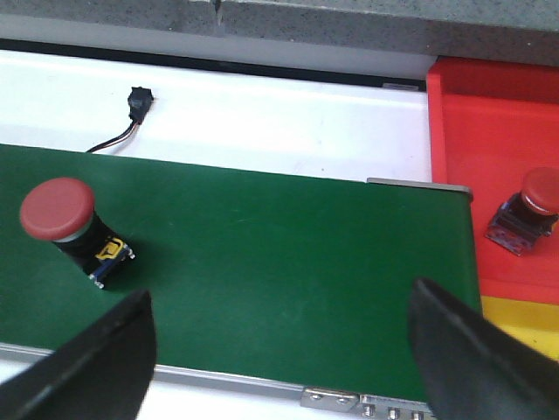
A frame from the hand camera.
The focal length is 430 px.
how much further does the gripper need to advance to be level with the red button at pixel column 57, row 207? About 4.6 in along the axis.
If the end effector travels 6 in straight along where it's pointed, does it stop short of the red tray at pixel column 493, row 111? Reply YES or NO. YES
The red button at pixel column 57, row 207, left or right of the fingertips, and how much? 4.8 in left or so.
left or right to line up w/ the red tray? Right, judging by the image.
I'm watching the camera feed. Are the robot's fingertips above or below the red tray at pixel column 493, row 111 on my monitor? In the image, the robot's fingertips are below the red tray at pixel column 493, row 111.
